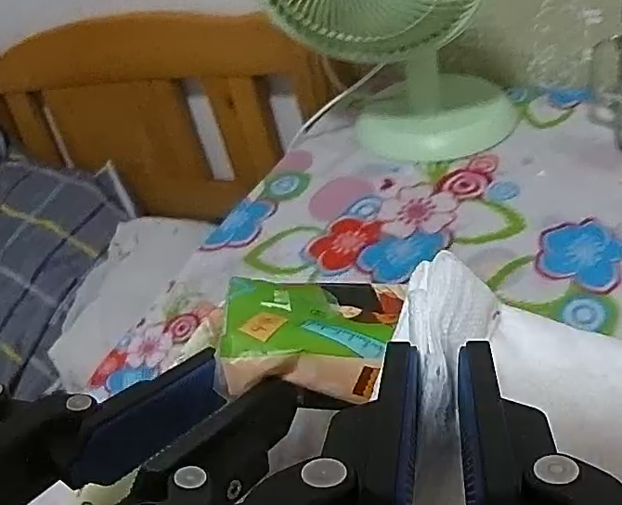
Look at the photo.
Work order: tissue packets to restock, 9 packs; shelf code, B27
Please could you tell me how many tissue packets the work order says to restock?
9 packs
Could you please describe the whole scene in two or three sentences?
Black gripper jaws reach over a table covered with a colourful floral cloth, with white tissue between one pair and a green and orange packet near the other. A pale green fan stands at the back of the table. To the left are a wooden headboard and some dark plaid fabric.
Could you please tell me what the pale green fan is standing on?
The table with the floral cloth
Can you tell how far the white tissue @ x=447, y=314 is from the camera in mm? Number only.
130
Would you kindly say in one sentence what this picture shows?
Black robotic grippers are handling white tissue and a colourful packet on a table with a floral cloth, beside a bed.
